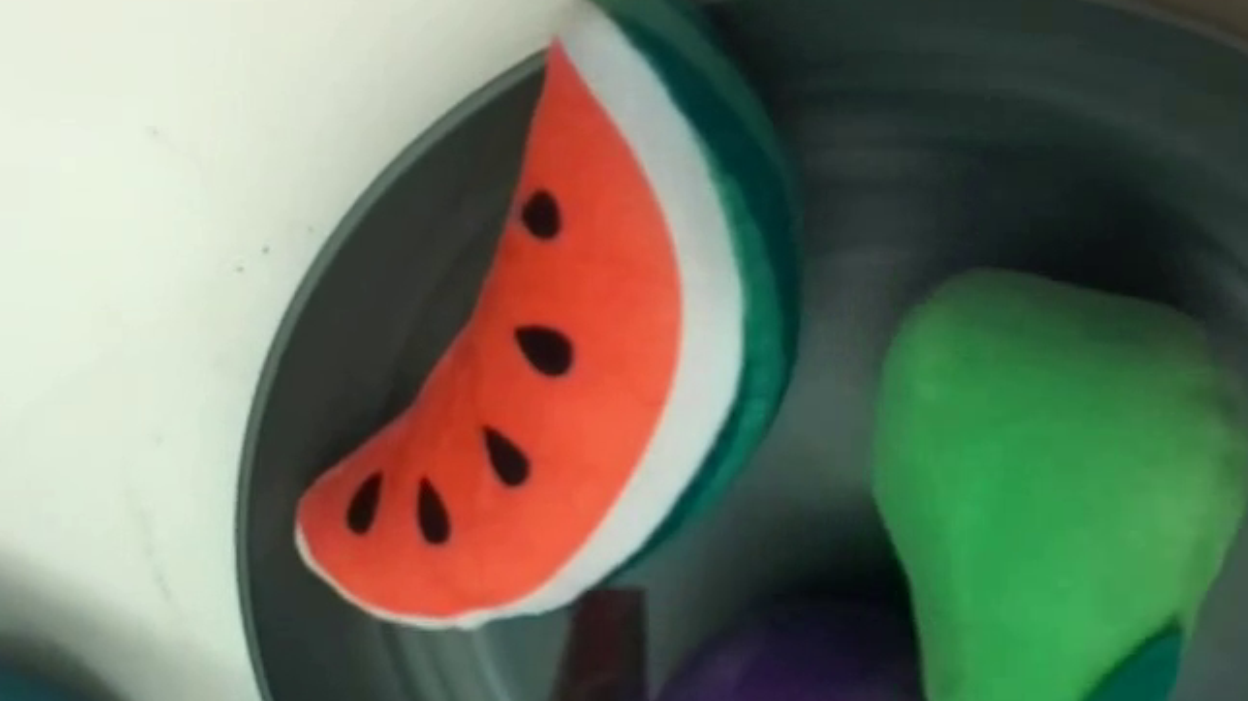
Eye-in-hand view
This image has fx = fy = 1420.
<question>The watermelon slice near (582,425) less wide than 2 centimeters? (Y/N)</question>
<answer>N</answer>
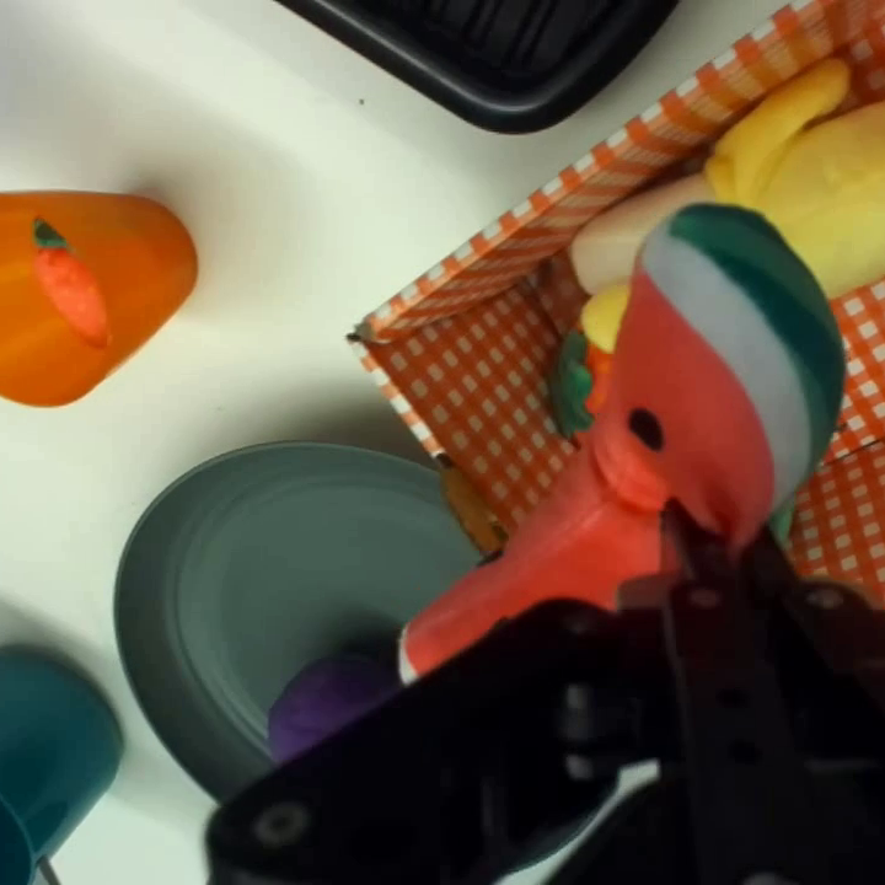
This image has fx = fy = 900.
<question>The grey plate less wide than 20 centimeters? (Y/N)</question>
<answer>Y</answer>
